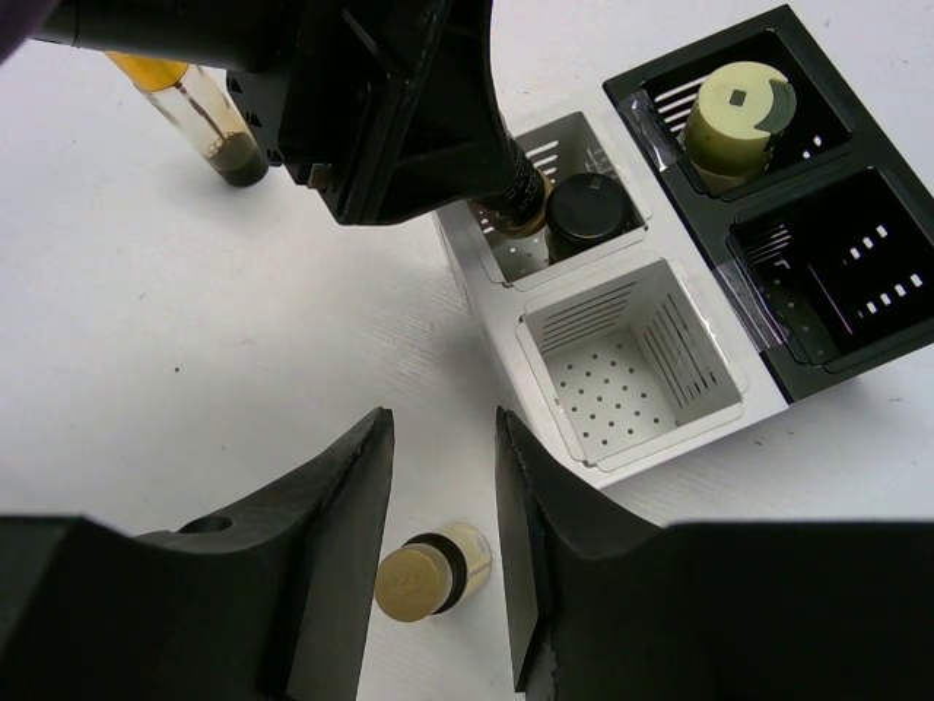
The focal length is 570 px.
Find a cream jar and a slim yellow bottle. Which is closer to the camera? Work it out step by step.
Cream jar: at (743, 123), depth: about 28.1 cm
Slim yellow bottle: at (191, 110), depth: about 38.2 cm
Depths: 28.1 < 38.2
Answer: cream jar
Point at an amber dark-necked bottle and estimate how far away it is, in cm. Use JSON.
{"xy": [425, 574], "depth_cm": 22.4}
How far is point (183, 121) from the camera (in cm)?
38.8
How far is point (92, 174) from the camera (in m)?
0.485
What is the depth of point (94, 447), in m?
0.419
